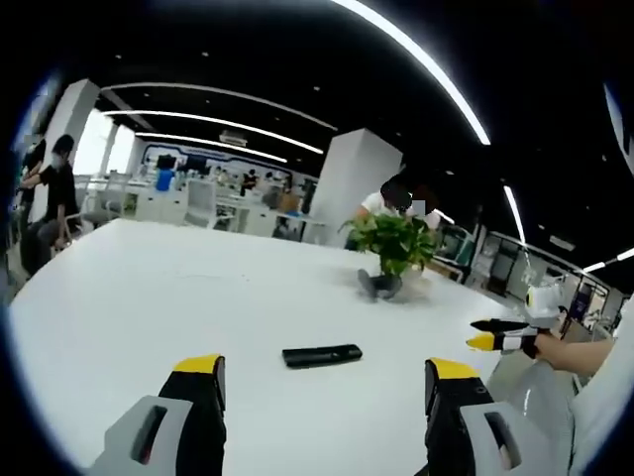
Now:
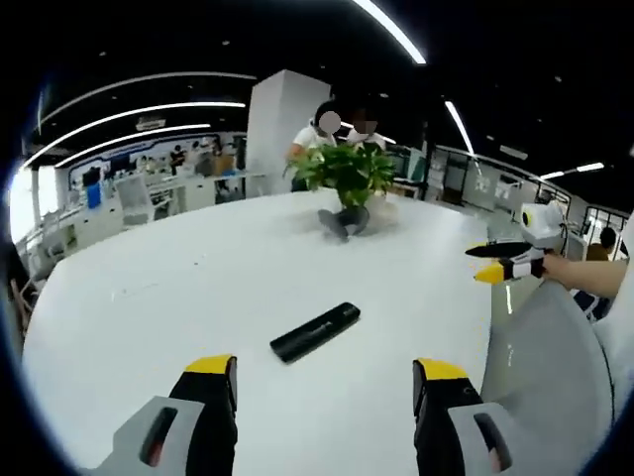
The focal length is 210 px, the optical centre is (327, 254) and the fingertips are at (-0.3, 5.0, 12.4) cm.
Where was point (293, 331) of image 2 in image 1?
[305, 349]
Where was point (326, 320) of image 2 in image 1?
[333, 351]
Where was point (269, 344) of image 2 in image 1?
[282, 351]
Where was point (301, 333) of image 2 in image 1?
[310, 353]
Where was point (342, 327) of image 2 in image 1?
[344, 360]
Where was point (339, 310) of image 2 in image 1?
[346, 348]
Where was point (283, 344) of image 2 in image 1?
[294, 355]
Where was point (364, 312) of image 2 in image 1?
[365, 356]
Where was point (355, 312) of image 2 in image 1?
[357, 354]
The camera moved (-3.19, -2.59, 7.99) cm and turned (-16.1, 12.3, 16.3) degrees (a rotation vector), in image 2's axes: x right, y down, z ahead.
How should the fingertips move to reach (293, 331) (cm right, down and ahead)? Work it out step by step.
In image 1: (305, 349)
Lens distortion: too large to triangulate
Estimated depth: about 27.9 cm
Right of the camera: about -4.7 cm
Down from the camera: about 10.9 cm
From the fingertips = (right, down, depth) - fingertips = (-4.7, 10.9, 27.9) - (-0.3, 5.0, 12.4) = (-4.4, 5.9, 15.5) cm
Would the fingertips close on that exact spot? no
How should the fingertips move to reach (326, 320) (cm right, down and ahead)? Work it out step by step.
In image 1: (333, 351)
Lens distortion: too large to triangulate
Estimated depth: about 30.2 cm
Right of the camera: about -0.1 cm
Down from the camera: about 9.9 cm
From the fingertips = (right, down, depth) - fingertips = (-0.1, 9.9, 30.2) - (-0.3, 5.0, 12.4) = (0.2, 4.9, 17.8) cm
Would the fingertips close on that exact spot? no
